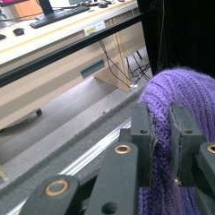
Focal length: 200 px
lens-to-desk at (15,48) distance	1.2 m
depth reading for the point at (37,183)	1.3 m
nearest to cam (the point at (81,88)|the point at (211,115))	the point at (211,115)
